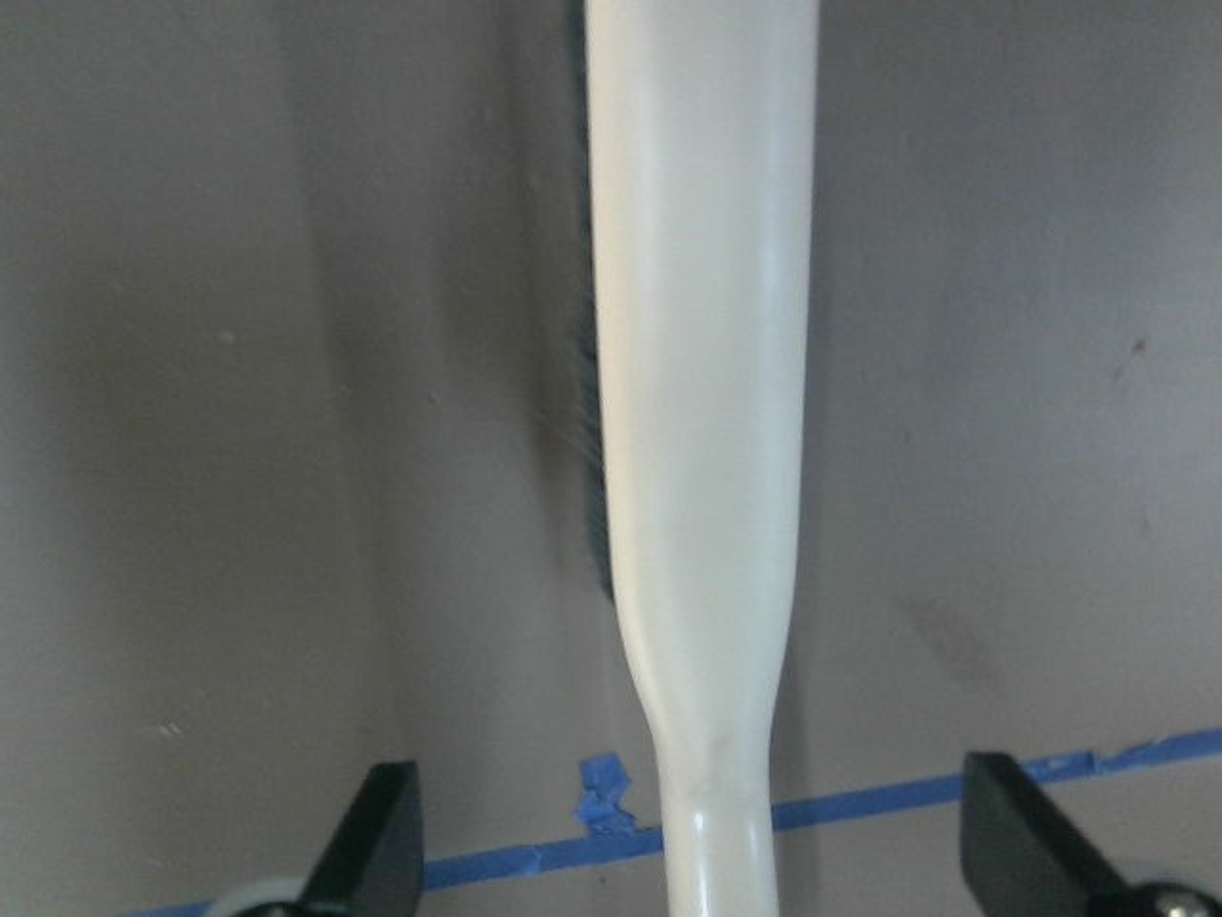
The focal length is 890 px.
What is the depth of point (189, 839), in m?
0.235
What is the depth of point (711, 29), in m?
0.143
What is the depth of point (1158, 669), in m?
0.269
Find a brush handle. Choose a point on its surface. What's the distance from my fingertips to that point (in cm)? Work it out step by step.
Where the fingertips would meet: pixel (684, 779), depth ~ 16.0 cm
Brush handle: pixel (697, 383), depth ~ 15.9 cm
Forward = object depth - fingertip depth = 15.9 - 16.0 = -0.1 cm
Right of the fingertips ~ 0.2 cm
Down from the fingertips ~ -7.2 cm
Distance = sqrt(forward**2 + right**2 + down**2) = sqrt((-0.1)**2 + 0.2**2 + (-7.2)**2) = 7.2 cm
